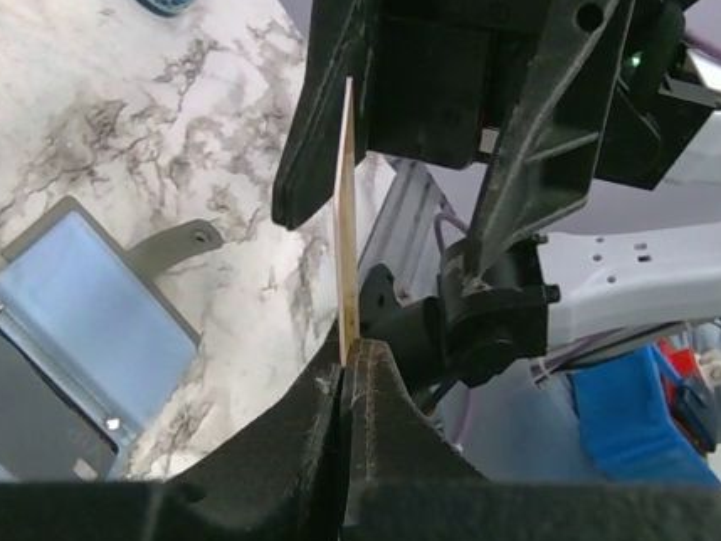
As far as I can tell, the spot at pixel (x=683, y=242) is 0.468 meters from the camera.
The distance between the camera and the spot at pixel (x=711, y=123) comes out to 0.346 meters.
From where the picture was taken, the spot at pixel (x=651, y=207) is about 0.767 meters away.
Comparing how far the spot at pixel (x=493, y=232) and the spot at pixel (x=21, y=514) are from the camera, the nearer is the spot at pixel (x=21, y=514).
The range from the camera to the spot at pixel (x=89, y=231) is 0.360 meters.
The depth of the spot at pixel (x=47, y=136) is 0.380 meters.
